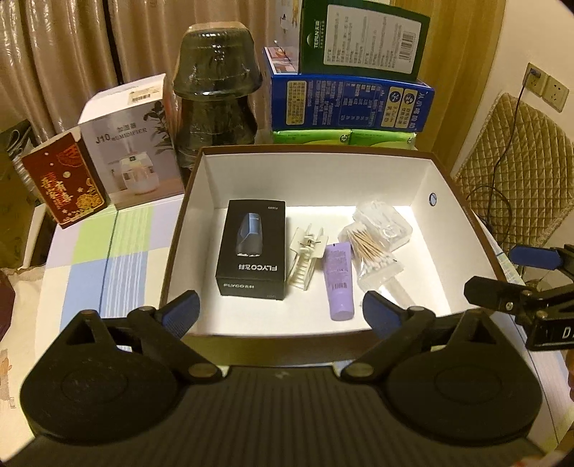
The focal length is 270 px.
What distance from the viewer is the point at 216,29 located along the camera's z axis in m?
0.271

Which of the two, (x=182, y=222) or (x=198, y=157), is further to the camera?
(x=198, y=157)

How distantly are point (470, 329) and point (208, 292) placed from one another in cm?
30.0

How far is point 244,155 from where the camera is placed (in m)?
0.347

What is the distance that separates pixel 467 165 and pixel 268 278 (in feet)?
2.932

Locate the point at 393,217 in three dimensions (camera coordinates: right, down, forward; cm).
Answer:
(17.0, -1.8, 38.3)

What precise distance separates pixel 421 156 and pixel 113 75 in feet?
4.388

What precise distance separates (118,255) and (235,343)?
0.909 feet

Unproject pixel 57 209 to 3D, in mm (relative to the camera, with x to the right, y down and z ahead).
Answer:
(-392, -33, 346)

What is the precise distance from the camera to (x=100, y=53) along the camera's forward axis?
82.9 centimetres

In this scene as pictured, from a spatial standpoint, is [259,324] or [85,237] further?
[85,237]

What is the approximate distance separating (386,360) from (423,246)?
14.75 inches

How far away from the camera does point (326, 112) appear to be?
1.275ft

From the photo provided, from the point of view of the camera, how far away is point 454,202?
30.7cm

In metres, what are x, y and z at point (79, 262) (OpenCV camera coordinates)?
(-0.326, 0.053, 0.341)

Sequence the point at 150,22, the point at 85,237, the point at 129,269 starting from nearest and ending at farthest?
the point at 129,269 < the point at 85,237 < the point at 150,22

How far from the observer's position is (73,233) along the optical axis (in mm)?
374

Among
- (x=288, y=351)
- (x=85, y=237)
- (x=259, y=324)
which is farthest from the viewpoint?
(x=85, y=237)

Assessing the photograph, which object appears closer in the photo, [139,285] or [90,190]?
[139,285]

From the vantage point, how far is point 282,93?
1.170 ft

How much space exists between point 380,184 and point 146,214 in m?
0.385

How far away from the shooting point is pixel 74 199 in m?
0.356

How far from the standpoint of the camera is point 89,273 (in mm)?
331
